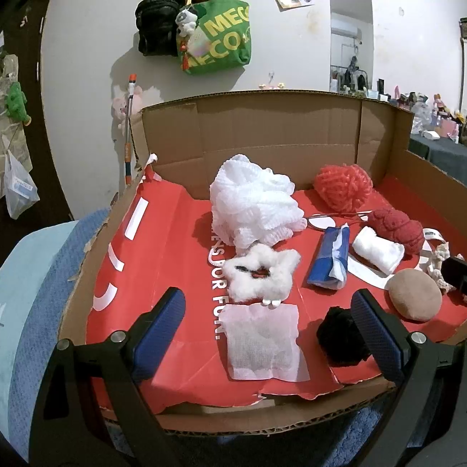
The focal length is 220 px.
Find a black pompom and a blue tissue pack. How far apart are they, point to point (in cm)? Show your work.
Black pompom: at (341, 338), depth: about 11.2 cm
Blue tissue pack: at (330, 260), depth: about 16.9 cm
Offset in the image plane: about 3.9 cm
Depth offset = 16.9 - 11.2 = 5.7 cm
Distance = sqrt(offset in the image plane^2 + depth offset^2) = sqrt(3.9^2 + 5.7^2) = 6.9 cm
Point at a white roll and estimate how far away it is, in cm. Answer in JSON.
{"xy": [377, 250], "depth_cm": 18.1}
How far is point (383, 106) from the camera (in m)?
0.247
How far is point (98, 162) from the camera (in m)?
0.971
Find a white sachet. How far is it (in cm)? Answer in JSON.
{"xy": [263, 343], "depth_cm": 12.2}
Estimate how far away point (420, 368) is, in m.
0.048
